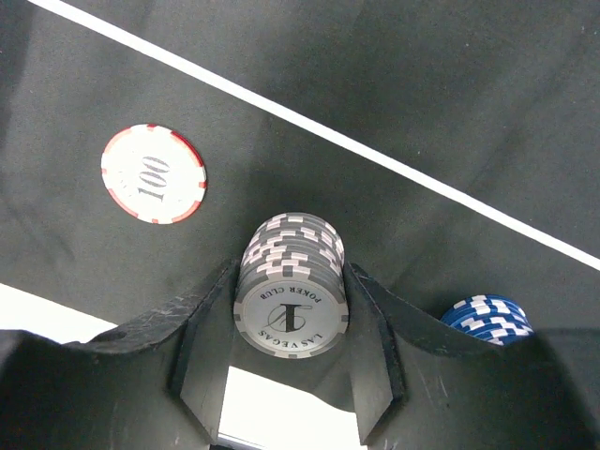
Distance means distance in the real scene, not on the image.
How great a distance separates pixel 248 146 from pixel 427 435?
0.106 m

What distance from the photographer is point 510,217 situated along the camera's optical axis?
145mm

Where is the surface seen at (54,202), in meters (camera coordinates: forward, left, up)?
(0.152, 0.101, 0.009)

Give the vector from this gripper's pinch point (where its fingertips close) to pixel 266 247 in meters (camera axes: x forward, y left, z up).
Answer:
(-0.018, 0.008, 0.010)

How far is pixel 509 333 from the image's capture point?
144mm

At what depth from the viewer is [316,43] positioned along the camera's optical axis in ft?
0.393

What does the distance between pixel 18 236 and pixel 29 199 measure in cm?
2.2

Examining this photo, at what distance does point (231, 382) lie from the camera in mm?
199

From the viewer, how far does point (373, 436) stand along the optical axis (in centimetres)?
9.2

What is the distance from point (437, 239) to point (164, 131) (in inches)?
4.50

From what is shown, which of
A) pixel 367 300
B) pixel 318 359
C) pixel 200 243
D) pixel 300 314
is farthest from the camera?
pixel 318 359

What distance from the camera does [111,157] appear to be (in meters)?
0.139

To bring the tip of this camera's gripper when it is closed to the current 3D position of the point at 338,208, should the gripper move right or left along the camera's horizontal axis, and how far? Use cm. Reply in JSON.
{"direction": "right", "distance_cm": 1.9}

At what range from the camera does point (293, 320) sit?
0.127 m

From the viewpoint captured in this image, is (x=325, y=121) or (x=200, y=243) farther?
(x=200, y=243)

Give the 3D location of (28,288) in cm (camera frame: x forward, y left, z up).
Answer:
(17.4, 12.9, -3.1)

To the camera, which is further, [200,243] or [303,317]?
[200,243]

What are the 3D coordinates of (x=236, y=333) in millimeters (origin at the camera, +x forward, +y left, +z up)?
(180, 30, -54)

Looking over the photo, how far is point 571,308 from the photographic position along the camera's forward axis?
0.539 feet

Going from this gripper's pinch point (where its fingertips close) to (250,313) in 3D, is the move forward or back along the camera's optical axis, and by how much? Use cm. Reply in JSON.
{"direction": "back", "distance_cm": 2.3}

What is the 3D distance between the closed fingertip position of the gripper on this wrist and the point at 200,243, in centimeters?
4.1

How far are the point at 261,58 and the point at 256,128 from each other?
2.4 cm

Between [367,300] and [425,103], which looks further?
[425,103]

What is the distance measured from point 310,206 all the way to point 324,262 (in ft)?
0.093

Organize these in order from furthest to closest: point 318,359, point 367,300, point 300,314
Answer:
1. point 318,359
2. point 300,314
3. point 367,300

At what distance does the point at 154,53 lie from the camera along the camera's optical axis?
124mm

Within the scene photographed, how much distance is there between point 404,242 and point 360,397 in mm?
67
